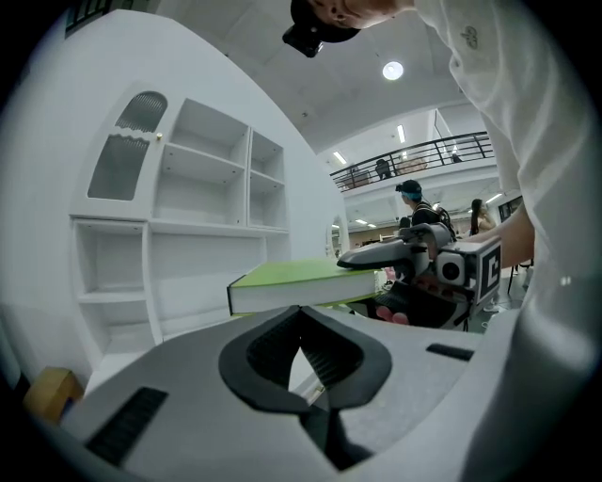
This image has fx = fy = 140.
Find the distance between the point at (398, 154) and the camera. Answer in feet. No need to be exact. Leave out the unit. 12
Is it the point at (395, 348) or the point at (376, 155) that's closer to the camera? point at (395, 348)
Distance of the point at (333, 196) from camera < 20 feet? yes
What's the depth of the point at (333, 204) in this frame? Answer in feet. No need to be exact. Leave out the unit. 7
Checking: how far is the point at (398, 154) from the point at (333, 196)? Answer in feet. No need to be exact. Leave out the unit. 12
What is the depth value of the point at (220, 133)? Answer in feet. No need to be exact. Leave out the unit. 2
